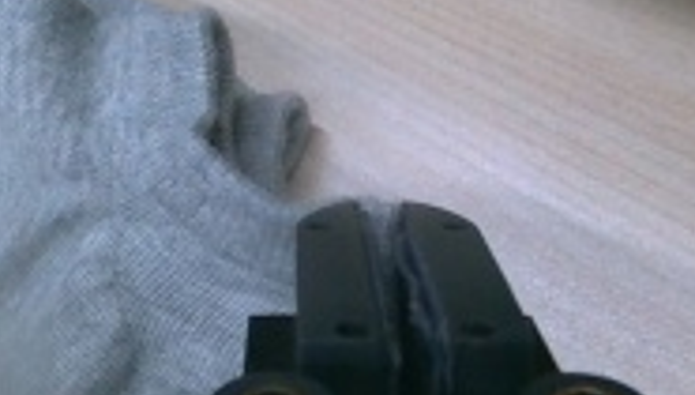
<question>Does the surface at (674,332) lie beyond 0.26 meters of the camera?
Options: Yes | No</question>
<answer>No</answer>
<question>What is the depth value of the surface at (482,156)?
Options: 0.400 meters | 0.127 meters | 0.225 meters</question>
<answer>0.127 meters</answer>
<question>What is the true 3D distance from the surface at (674,332) to the surface at (509,50)?
Options: 0.110 meters | 0.051 meters</question>
<answer>0.051 meters</answer>
<question>Could you estimate how far the surface at (509,50) is from the camera?
Options: 0.212 meters | 0.133 meters</question>
<answer>0.133 meters</answer>
<question>Can you tell how much farther the camera is from the surface at (148,156) than from the surface at (212,366)? Measure in metres.</question>
<answer>0.023 meters</answer>
<question>What's the range from the camera to the surface at (272,43)?
Options: 0.149 meters | 0.095 meters | 0.060 meters</question>
<answer>0.149 meters</answer>
<question>Distance between the surface at (212,366) and the surface at (482,156) please
Options: 0.027 meters | 0.008 meters | 0.052 meters | 0.014 meters</question>
<answer>0.052 meters</answer>
